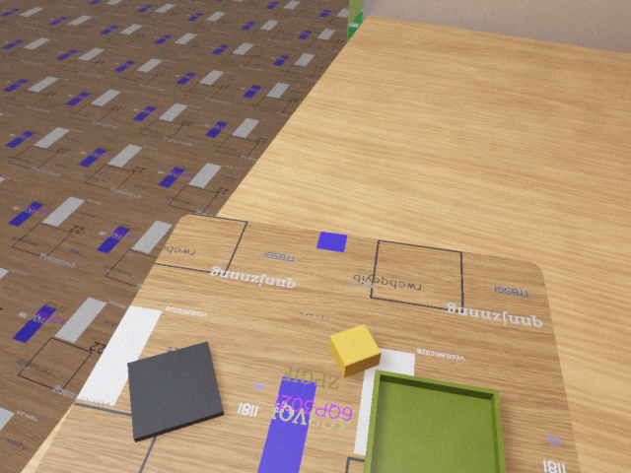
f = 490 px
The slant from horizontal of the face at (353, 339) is 0°.
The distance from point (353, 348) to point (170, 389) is 15 cm.
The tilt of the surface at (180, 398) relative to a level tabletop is 0°.
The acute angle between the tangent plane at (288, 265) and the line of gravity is 90°.
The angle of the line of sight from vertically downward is 46°.
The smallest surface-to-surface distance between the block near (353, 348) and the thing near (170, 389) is 10 cm.
